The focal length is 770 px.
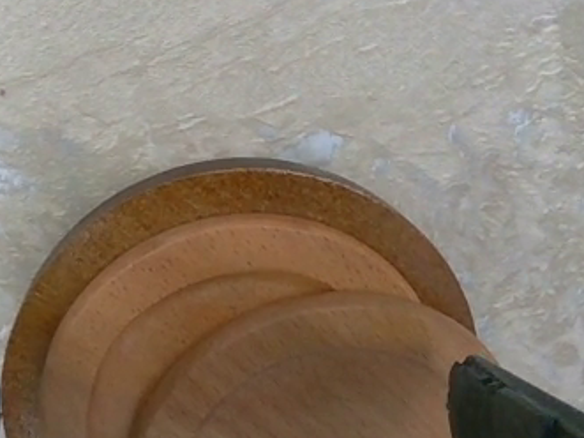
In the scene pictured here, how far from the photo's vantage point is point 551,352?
8.38 inches

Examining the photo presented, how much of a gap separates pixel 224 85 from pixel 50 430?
3.37 inches

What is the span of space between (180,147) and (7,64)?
0.042m

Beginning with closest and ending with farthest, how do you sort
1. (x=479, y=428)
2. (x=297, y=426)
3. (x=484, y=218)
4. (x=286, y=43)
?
(x=479, y=428) → (x=297, y=426) → (x=286, y=43) → (x=484, y=218)

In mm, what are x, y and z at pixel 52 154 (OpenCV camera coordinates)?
(-55, -15, 175)

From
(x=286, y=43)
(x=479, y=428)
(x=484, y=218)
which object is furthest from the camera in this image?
(x=484, y=218)

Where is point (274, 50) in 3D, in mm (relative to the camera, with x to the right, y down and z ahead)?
(-4, -38, 178)

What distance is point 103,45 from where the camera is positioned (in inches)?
6.72

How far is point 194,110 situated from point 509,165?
79 mm

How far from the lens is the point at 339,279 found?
0.155m

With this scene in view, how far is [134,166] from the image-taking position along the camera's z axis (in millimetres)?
179

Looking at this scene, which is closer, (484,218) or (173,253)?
(173,253)

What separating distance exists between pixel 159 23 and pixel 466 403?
0.337 ft

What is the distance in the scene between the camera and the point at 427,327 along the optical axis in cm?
15.5

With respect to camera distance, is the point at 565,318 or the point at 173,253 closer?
the point at 173,253

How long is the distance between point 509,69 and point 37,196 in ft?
0.376

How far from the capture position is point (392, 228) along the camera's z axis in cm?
15.9

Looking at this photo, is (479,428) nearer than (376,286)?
Yes

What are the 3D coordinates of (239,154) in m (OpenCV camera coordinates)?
(-0.013, -0.015, 0.183)

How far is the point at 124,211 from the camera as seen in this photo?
0.504 ft

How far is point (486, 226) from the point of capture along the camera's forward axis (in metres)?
0.199

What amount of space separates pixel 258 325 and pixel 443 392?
0.139 ft

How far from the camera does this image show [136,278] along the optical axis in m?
0.150
